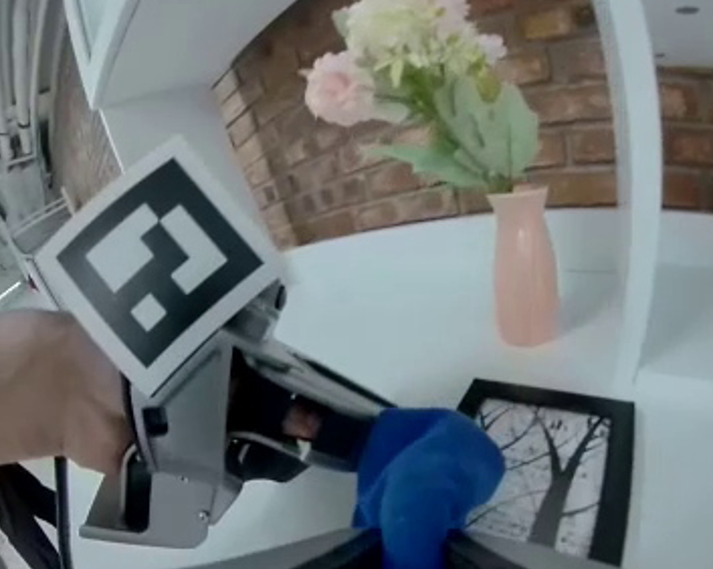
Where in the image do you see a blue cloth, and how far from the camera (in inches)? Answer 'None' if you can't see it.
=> 419,485, 3.4 in
